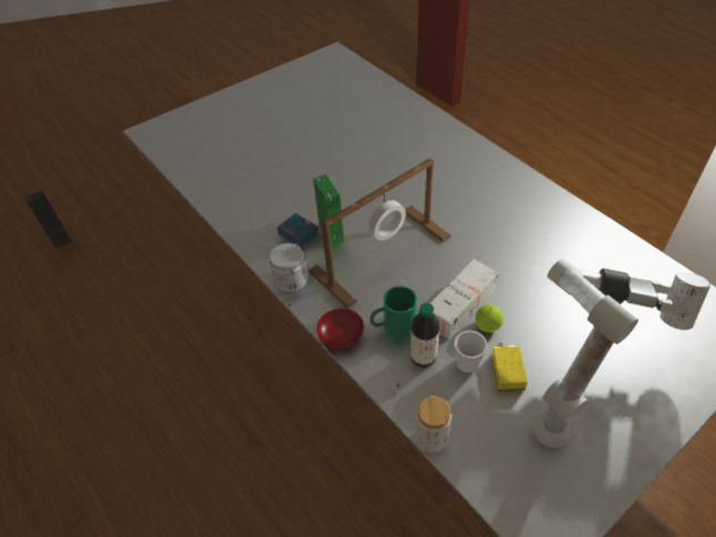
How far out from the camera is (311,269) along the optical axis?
5.242ft

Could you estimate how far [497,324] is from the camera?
1.417 metres

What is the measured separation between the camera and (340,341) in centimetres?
145.5

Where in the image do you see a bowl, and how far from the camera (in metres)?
(340,328), 1.480 metres

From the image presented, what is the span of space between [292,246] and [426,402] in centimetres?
54.8

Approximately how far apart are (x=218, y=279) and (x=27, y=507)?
0.958 meters

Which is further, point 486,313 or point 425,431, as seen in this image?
point 486,313

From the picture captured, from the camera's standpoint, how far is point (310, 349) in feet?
7.135

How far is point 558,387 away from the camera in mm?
1165

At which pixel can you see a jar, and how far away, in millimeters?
(432, 424), 1178 millimeters

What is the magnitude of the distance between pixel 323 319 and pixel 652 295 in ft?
2.443

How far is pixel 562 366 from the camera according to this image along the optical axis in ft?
4.543

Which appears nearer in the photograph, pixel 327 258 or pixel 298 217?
pixel 327 258

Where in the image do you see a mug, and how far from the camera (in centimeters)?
[395, 319], 140.8 centimeters

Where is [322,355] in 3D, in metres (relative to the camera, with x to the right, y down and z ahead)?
(-0.123, 0.304, 2.157)

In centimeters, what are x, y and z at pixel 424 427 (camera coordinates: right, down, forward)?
(13.0, 31.3, 119.3)

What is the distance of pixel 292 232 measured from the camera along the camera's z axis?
1.665 meters

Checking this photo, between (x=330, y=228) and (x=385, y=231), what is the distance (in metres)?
0.150

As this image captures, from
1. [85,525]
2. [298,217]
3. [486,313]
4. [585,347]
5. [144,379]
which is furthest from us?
[144,379]

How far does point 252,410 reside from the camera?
2032mm

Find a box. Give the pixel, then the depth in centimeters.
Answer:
(463, 297), 144.9 centimeters
